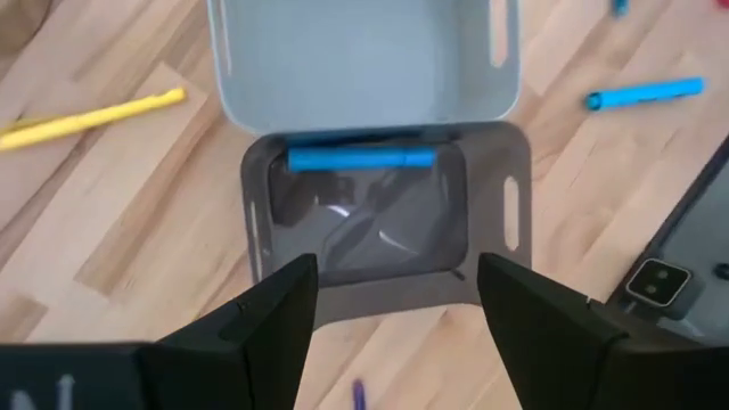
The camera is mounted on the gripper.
Suppose I mirror this picture across its horizontal axis. Would the yellow marker at column 34, row 132 then appear on the right or left?
Options: left | right
left
Tap the yellow marker at column 34, row 132 on its side nearest the blue marker at column 662, row 91. Does it scoot right or left as the camera sees it?
Options: right | left
left
Do you disagree or agree: the gripper isn't to the left of the blue marker at column 662, row 91 in the wrist camera image.
Options: disagree | agree
disagree
